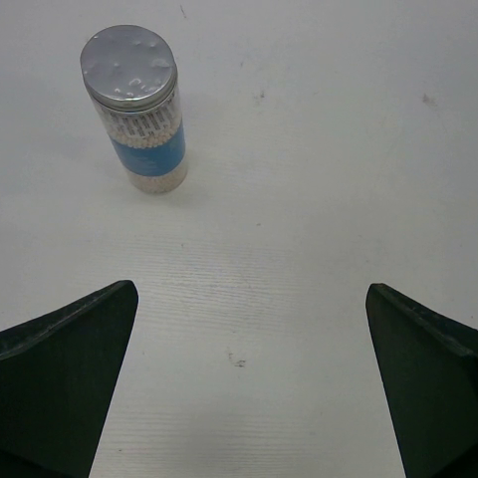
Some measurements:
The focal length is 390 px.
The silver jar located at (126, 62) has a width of 0.056 m.
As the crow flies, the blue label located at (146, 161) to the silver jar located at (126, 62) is 0.084 m.
